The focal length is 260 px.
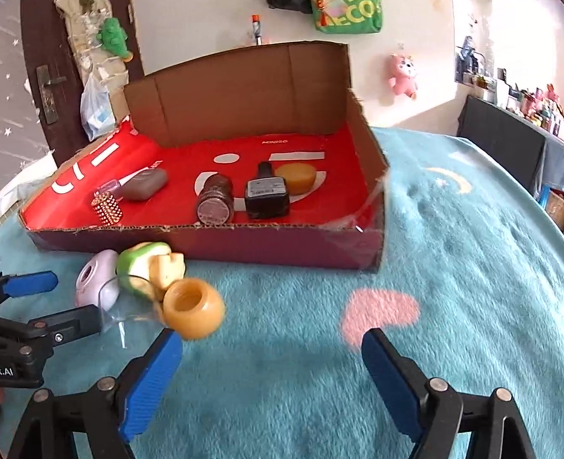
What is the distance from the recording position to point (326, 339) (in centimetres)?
12.4

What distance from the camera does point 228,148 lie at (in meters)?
0.347

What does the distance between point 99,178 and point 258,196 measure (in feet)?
0.848

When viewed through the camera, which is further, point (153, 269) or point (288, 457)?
point (153, 269)

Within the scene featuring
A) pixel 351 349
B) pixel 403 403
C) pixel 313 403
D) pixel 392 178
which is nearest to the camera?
pixel 403 403

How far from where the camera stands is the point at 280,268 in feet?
0.547

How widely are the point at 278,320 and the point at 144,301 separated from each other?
79mm

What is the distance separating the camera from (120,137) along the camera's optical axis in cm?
35.0

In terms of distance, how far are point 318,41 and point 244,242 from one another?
0.953ft

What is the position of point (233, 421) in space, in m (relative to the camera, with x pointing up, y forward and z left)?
(-0.086, 0.092, 0.022)

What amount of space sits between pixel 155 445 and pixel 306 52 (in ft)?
1.321

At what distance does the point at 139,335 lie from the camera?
0.427 ft

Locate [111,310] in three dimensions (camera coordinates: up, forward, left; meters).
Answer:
(-0.046, 0.127, 0.104)

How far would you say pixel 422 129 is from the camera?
1.260m

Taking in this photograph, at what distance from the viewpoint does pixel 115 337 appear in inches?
5.06

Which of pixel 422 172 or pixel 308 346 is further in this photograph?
pixel 422 172

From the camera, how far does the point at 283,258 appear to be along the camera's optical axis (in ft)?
0.520
